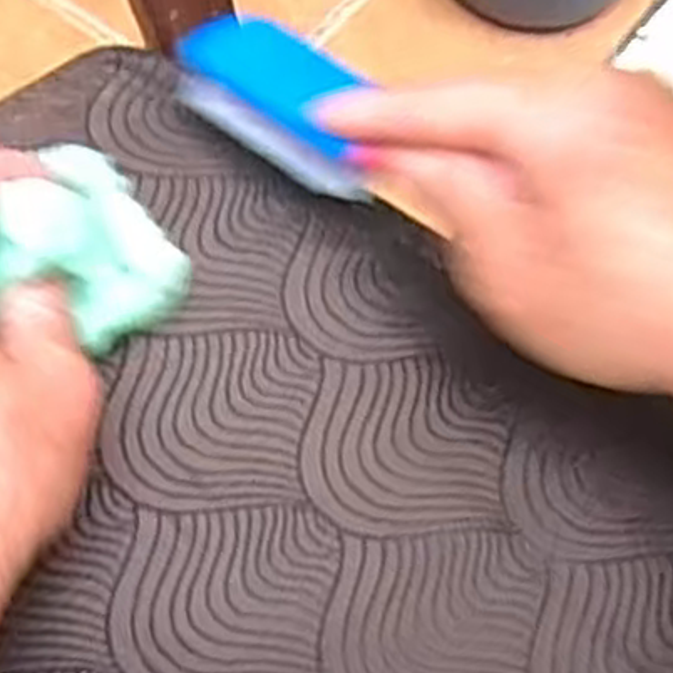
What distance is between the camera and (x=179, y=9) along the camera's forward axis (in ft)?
1.47

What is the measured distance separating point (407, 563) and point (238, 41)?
0.17 meters

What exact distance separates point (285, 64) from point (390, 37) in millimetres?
618

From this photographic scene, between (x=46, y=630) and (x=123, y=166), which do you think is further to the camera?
(x=123, y=166)

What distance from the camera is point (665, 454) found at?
368 mm

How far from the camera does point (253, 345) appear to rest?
39.2cm

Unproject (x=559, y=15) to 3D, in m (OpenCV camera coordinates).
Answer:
(0.183, -0.262, 0.975)

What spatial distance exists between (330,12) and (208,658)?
2.390ft

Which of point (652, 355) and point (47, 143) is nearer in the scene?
point (652, 355)

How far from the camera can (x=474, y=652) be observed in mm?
354

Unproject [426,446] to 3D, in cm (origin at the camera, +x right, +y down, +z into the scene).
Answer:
(2.8, 3.5, 37.7)

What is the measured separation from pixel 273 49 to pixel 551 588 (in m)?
0.19

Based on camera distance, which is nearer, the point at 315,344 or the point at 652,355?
the point at 652,355

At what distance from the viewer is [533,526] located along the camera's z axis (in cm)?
36.4

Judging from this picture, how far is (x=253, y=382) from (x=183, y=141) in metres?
0.09

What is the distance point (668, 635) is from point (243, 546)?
132 millimetres

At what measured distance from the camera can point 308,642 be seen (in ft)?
1.18

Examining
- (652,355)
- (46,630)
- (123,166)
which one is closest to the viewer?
(652,355)

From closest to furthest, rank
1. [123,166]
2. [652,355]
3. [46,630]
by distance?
1. [652,355]
2. [46,630]
3. [123,166]

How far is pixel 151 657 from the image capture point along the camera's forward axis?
0.36m

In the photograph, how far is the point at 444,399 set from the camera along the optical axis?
0.38 m

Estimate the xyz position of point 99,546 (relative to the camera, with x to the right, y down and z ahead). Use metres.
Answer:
(-0.072, 0.064, 0.371)

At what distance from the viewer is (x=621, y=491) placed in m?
0.37
